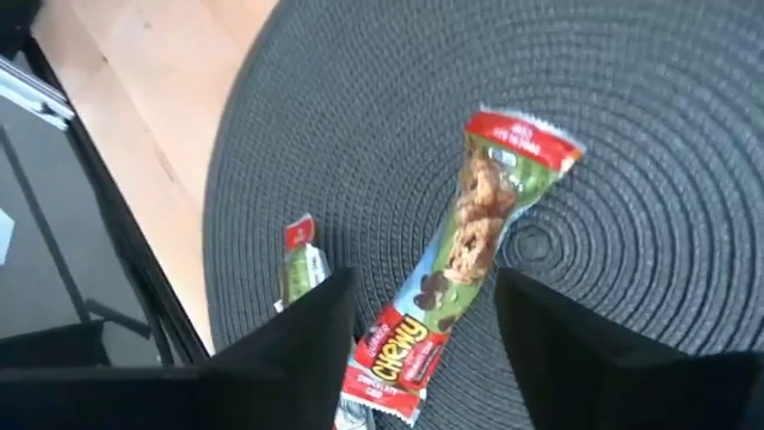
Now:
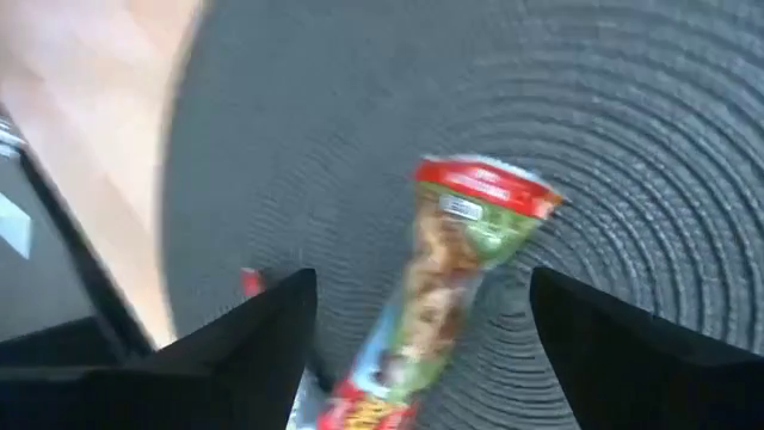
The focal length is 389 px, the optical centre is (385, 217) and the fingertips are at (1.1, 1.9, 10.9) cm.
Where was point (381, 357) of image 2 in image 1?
[424, 281]
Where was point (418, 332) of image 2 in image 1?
[457, 258]
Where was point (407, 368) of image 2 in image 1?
[447, 290]
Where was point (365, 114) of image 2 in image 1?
[408, 79]
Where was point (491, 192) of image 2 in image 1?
[525, 147]
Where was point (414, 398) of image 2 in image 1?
[447, 325]
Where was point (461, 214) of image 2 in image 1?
[501, 160]
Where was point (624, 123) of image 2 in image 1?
[632, 101]
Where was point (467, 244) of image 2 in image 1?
[505, 183]
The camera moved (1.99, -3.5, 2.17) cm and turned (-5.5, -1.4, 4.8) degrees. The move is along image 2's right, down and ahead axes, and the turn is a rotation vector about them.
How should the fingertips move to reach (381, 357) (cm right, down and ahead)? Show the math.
In image 1: (424, 281)
Lens distortion: small
Corrected for the turn = (424, 281) rotated by (5.5, 1.4, -4.8) degrees = (437, 239)
Shift in y = 239 − 357 = -118 px
Pixels from centre = 239 − 217 = 22 px
Depth = (focal length × move down − pixels from centre × move ahead) ÷ shift = (389 × (-3.5) − 22 × 2.17) ÷ (-118) = (-1361.5 − 47.74) ÷ (-118) = -1409.24 ÷ (-118) = 11.9 cm
Right of the camera = (x − centre x) × depth ÷ focal length = (381 − 385) × 11.9 ÷ 389 = -0.1 cm
Down from the camera = (y − centre y) × depth ÷ focal length = (357 − 217) × 11.9 ÷ 389 = 4.3 cm
Offset = (right, down, depth) − fingertips = (-0.1, 4.3, 11.9) − (1.1, 1.9, 10.9) = (-1.2, 2.4, 1.0) cm
If I closed now, would that point be between the fingertips? no
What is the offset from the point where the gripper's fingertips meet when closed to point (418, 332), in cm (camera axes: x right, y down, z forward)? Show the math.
In image 1: (457, 258)
Lens distortion: small
Corrected for the turn = (457, 258) rotated by (5.5, 1.4, -4.8) degrees = (468, 214)
Shift in y = 214 − 332 = -118 px
Pixels from centre = 214 − 217 = -3 px
Depth = (focal length × move down − pixels from centre × move ahead) ÷ shift = (389 × (-3.5) − (-3) × 2.17) ÷ (-118) = (-1361.5 − (-6.51)) ÷ (-118) = -1354.99 ÷ (-118) = 11.5 cm
Right of the camera = (x − centre x) × depth ÷ focal length = (418 − 385) × 11.5 ÷ 389 = 1.0 cm
Down from the camera = (y − centre y) × depth ÷ focal length = (332 − 217) × 11.5 ÷ 389 = 3.4 cm
Offset = (right, down, depth) − fingertips = (1.0, 3.4, 11.5) − (1.1, 1.9, 10.9) = (-0.1, 1.5, 0.6) cm
If I closed now, would that point be between the fingertips? maybe
